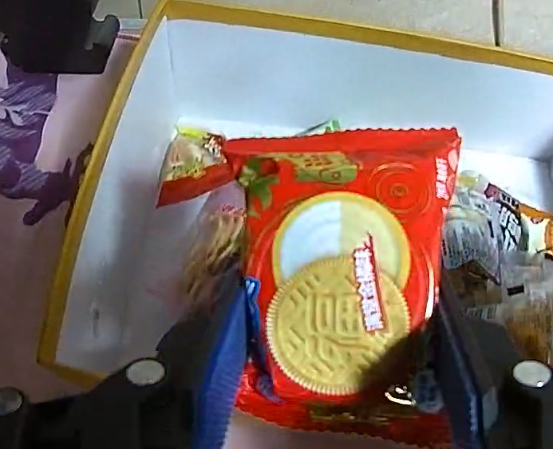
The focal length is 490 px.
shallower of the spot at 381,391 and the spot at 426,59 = The spot at 381,391
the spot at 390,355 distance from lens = 0.105 metres
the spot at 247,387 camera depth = 0.113 metres
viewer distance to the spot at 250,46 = 0.306 metres
